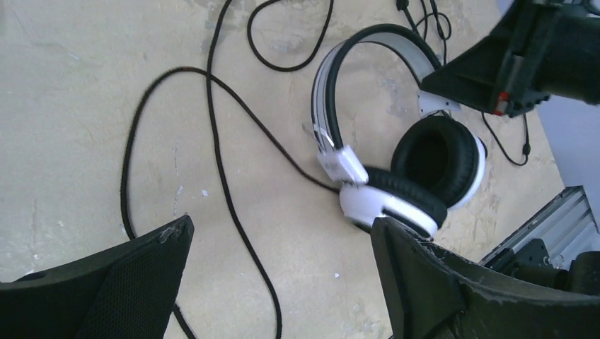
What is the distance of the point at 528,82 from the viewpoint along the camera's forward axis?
8.84 inches

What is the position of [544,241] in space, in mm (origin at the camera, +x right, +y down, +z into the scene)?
(410, 119, 514)

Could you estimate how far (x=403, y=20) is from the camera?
1.461 feet

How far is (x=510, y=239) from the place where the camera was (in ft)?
1.574

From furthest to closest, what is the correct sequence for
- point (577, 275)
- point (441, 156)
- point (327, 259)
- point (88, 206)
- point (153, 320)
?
point (577, 275)
point (327, 259)
point (441, 156)
point (88, 206)
point (153, 320)

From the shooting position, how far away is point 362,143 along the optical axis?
375mm

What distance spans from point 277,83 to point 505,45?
0.213m

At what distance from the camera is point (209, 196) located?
284 mm

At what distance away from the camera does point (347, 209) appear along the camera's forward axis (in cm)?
29.3

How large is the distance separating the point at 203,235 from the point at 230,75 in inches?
6.37

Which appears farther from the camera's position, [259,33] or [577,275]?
[577,275]

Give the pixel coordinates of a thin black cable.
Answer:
(231, 205)

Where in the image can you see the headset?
[410,177]

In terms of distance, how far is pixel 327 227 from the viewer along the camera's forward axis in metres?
0.336

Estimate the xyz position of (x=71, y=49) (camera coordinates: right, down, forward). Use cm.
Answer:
(-19.6, -10.3, 25.2)

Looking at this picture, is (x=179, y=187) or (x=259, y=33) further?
(x=259, y=33)

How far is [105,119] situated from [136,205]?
78 millimetres

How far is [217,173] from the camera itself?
0.291m

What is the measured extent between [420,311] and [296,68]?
0.301 meters
